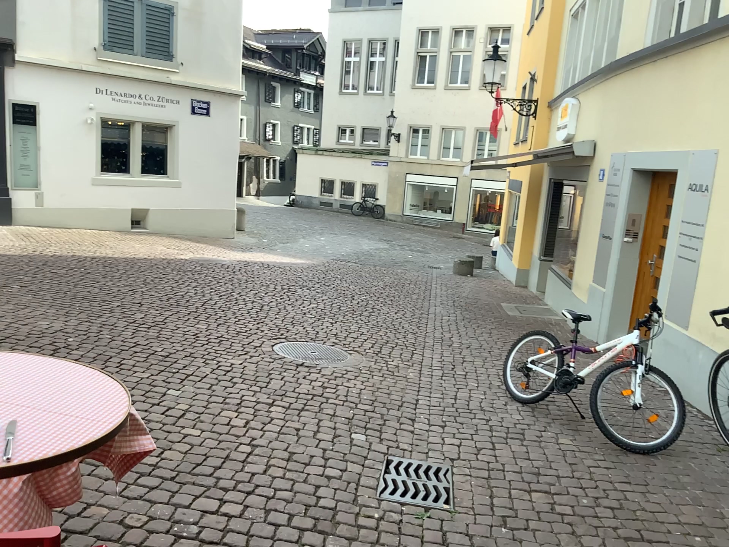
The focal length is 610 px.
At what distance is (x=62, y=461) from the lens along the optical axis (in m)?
1.40

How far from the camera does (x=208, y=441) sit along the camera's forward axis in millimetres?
3350

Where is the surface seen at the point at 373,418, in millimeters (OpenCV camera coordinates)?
(98, 979, 4098)

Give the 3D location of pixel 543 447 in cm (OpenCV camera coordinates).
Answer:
(118, 111, 387)

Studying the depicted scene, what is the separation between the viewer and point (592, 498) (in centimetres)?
317

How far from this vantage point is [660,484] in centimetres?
342

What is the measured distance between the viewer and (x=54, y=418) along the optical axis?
153cm

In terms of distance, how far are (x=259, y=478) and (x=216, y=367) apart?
1.77 m

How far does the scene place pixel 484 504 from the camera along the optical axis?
3.04 metres

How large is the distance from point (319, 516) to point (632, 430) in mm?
2473

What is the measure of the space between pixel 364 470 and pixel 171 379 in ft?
5.54

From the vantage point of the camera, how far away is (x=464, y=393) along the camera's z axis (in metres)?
4.88

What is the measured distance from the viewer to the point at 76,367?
1.84 meters

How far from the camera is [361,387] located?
4699mm

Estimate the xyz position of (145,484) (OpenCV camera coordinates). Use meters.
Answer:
(-0.98, 0.96, 2.78)
